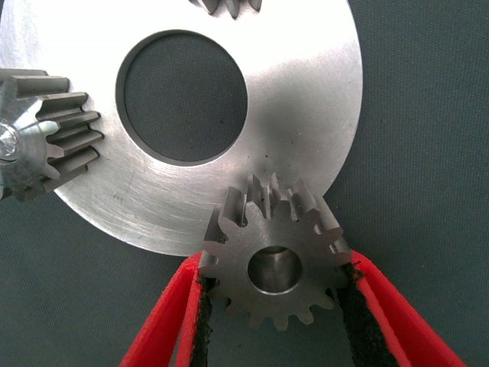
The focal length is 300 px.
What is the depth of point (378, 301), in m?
0.073
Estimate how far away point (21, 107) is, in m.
0.087
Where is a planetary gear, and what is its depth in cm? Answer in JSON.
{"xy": [276, 251], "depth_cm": 8.8}
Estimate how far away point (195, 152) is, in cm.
12.5
